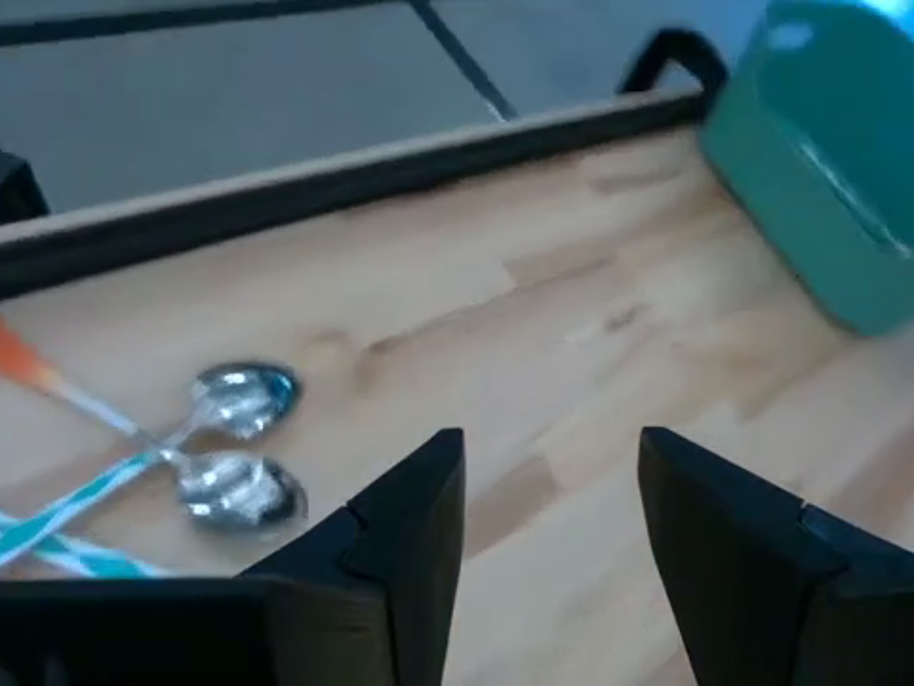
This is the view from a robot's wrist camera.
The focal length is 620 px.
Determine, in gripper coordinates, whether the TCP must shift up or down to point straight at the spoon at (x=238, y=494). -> Down.
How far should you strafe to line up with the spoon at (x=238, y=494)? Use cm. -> Left by 12.4 cm.
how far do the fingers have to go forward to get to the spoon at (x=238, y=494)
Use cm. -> 13.5 cm.
